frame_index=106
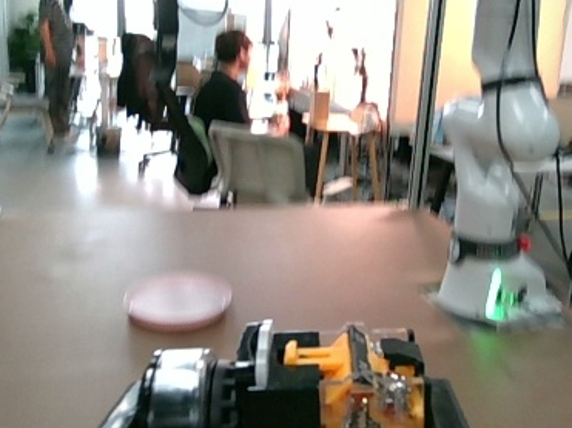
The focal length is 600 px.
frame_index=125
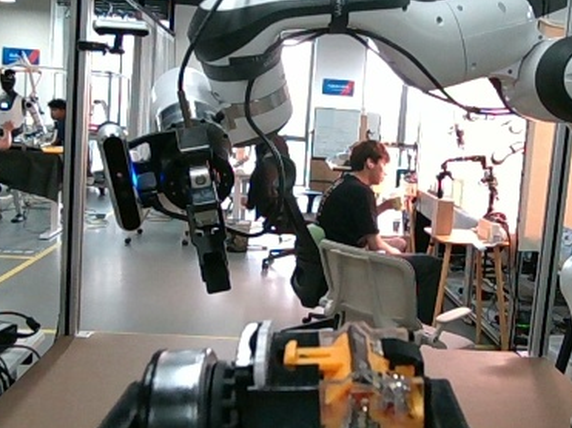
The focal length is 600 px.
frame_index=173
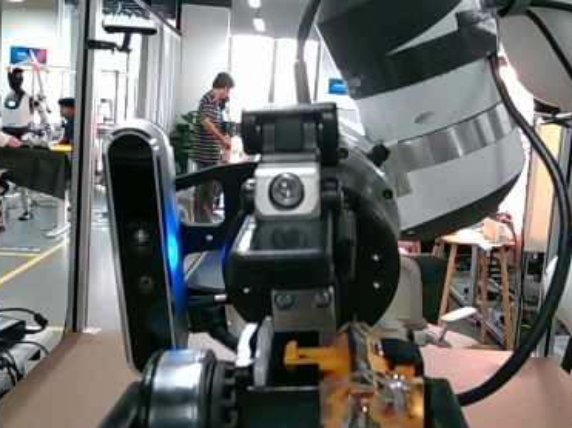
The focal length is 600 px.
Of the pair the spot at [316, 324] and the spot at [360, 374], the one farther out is the spot at [316, 324].
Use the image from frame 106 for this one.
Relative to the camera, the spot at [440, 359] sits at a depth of 93.8 cm.
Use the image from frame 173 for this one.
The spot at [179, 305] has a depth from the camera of 24.3 cm.
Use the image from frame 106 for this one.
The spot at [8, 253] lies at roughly 129.9 cm from the camera.
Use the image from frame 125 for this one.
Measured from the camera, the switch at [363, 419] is 13.7 cm away.
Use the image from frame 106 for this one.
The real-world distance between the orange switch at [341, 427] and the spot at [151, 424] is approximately 4.3 cm.
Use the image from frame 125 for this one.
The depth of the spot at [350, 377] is 14.1 cm.
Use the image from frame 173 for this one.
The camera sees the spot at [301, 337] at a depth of 16.7 cm.
